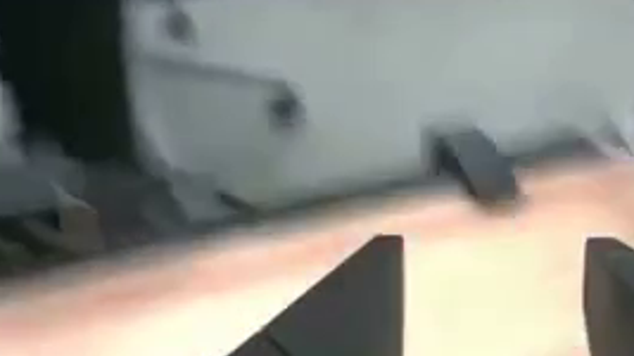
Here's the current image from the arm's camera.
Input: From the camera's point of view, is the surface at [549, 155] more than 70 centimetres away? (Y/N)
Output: N
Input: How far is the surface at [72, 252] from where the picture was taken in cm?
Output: 33.0
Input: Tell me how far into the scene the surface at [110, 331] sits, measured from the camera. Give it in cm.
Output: 32.6
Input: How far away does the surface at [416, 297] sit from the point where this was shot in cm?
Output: 34.2
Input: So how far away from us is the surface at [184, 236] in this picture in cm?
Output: 35.9
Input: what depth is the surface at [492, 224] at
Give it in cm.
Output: 37.4
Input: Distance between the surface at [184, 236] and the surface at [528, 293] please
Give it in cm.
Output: 15.8
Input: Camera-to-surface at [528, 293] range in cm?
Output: 34.6
